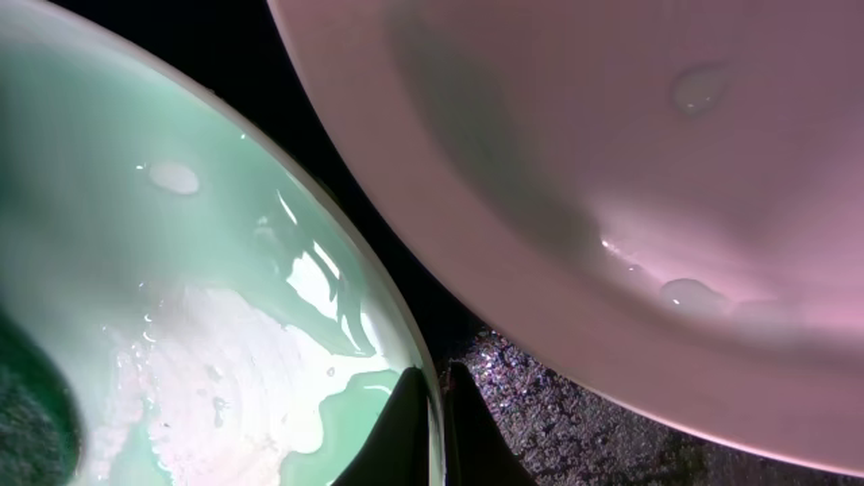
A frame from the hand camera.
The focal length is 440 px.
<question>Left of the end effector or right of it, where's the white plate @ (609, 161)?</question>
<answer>right</answer>
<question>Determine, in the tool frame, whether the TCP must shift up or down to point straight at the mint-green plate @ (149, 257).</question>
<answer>up</answer>
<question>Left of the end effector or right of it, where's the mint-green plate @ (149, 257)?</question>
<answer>left</answer>
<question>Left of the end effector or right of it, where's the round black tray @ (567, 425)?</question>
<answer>right</answer>
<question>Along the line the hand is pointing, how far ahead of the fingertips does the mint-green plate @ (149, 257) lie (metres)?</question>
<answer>0.015 metres</answer>
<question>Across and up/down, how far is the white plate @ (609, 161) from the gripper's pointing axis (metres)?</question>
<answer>right by 0.034 metres and up by 0.051 metres</answer>
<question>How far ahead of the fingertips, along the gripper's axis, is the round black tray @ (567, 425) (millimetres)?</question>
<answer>5 millimetres</answer>
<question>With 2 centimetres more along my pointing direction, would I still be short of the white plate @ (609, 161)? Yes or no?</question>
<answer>no</answer>
